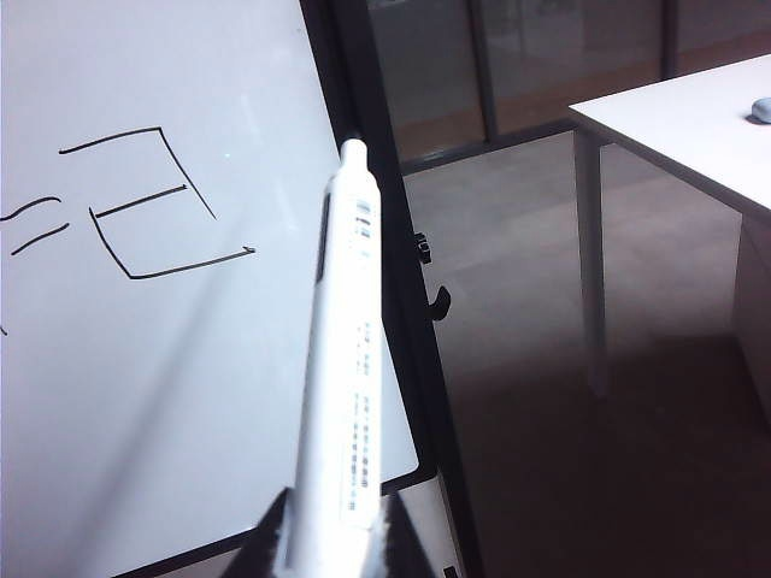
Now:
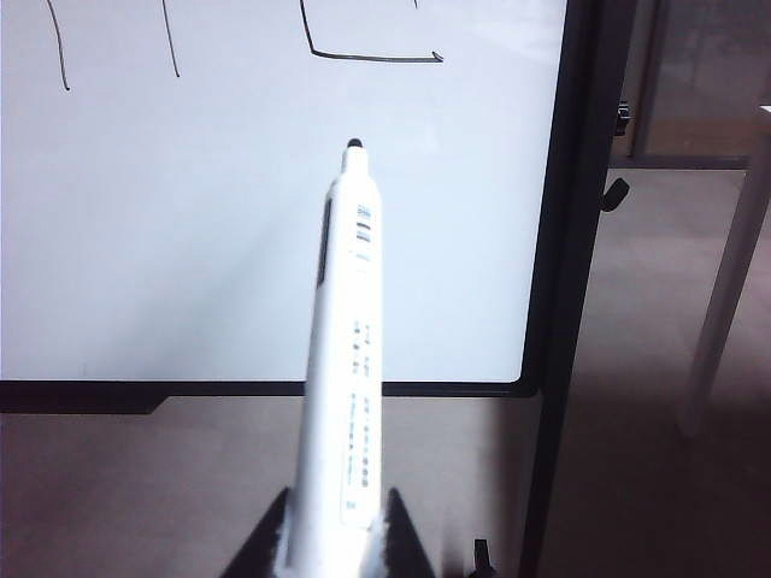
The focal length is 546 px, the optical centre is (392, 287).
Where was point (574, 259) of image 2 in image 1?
[425, 366]
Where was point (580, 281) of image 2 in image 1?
[437, 380]
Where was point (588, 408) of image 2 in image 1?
[512, 398]
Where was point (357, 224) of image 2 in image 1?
moved
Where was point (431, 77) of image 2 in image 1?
[249, 265]
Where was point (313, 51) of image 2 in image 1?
[131, 276]
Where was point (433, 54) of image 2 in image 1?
[244, 248]
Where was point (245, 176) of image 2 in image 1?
[101, 394]
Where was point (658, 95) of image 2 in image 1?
[493, 81]
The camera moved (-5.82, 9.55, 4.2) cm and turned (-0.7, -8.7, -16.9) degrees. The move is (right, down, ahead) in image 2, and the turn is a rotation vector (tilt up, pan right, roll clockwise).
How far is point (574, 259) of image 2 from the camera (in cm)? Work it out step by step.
Match in image 1: (425, 366)
Lens distortion: small
Without the rotation = (425, 366) rotated by (0.7, 8.7, 16.9) degrees = (484, 379)
Disparity in y = 379 − 259 = 120 px
Pixels from centre = 379 − 287 = 92 px
Depth = (focal length × move down − pixels from centre × move ahead) ÷ disparity = (546 × 9.55 − 92 × 4.2) ÷ 120 = (5214.3 − 386.4) ÷ 120 = 4827.9 ÷ 120 = 40.2 cm
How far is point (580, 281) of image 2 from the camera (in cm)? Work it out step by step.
Match in image 1: (437, 380)
Lens distortion: small
Without the rotation = (437, 380) rotated by (0.7, 8.7, 16.9) degrees = (492, 397)
Disparity in y = 397 − 281 = 116 px
Pixels from centre = 397 − 287 = 110 px
Depth = (focal length × move down − pixels from centre × move ahead) ÷ disparity = (546 × 9.55 − 110 × 4.2) ÷ 116 = (5214.3 − 462) ÷ 116 = 4752.3 ÷ 116 = 41.0 cm
